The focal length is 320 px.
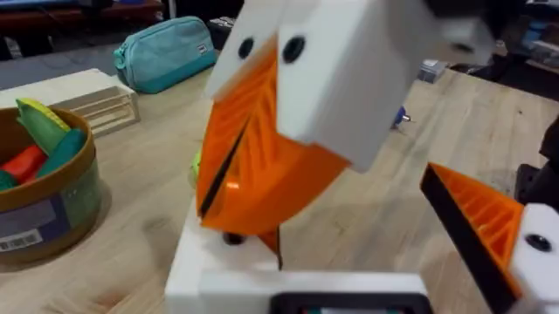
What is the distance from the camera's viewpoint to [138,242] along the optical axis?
32.8cm

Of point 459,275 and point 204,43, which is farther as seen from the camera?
point 204,43

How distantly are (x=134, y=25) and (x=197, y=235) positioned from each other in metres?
1.673

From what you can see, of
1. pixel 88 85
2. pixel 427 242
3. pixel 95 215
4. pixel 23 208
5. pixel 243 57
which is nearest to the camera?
pixel 243 57

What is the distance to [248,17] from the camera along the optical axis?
16.5 centimetres

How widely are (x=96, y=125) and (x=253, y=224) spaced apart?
42.5 cm

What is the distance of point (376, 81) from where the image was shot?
0.359 ft

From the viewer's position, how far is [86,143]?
0.948 feet

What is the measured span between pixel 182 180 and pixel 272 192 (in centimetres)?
31.3

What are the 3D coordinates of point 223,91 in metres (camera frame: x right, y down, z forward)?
(-0.028, -0.036, 0.164)

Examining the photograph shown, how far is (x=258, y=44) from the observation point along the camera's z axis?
146 mm

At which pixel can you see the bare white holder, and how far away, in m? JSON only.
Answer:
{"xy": [254, 275], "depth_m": 0.101}

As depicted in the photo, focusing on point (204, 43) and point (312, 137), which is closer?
point (312, 137)

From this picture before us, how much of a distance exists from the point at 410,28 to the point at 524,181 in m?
0.478

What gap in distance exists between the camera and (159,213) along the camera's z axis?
36.2cm

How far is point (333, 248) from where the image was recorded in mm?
350

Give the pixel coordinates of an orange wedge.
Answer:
(485, 221)

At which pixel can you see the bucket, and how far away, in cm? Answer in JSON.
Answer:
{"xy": [44, 201], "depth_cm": 26.0}

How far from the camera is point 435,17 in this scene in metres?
0.114

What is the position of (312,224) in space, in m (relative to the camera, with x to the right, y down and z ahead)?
(0.041, 0.076, 0.373)
